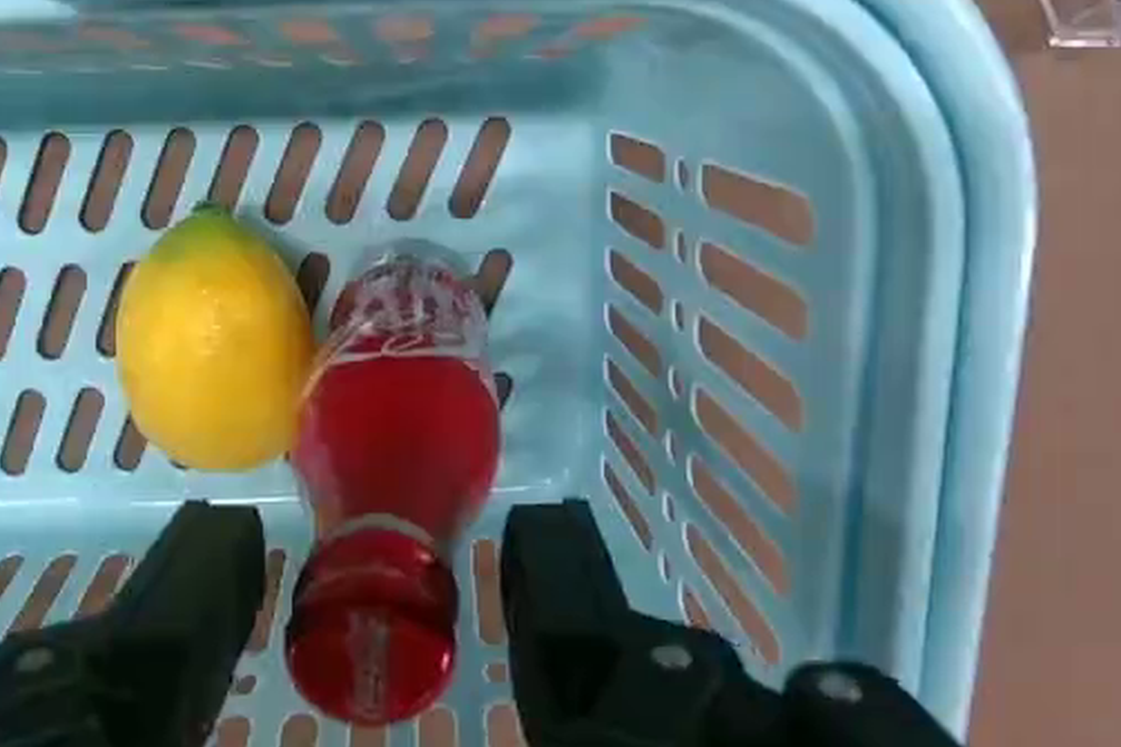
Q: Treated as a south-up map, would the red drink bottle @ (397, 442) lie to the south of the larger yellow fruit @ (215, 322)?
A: no
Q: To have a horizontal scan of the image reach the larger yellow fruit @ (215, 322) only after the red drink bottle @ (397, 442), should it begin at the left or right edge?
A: right
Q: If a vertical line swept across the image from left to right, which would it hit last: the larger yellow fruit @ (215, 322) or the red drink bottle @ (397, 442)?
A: the red drink bottle
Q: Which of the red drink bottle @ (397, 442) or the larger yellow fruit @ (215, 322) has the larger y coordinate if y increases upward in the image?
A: the larger yellow fruit
